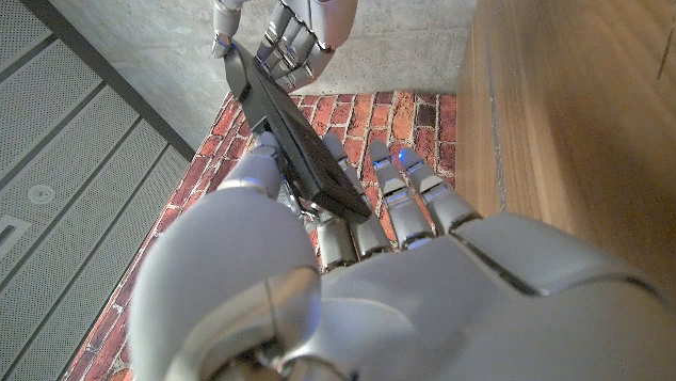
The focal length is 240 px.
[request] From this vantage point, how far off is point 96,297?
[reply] 114.1 cm.
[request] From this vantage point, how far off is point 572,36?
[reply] 20.6 cm.
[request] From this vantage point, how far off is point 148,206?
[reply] 133.9 cm.
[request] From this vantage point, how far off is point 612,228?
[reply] 14.1 cm.
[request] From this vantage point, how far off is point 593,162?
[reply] 16.3 cm.
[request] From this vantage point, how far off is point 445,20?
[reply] 65.3 cm.
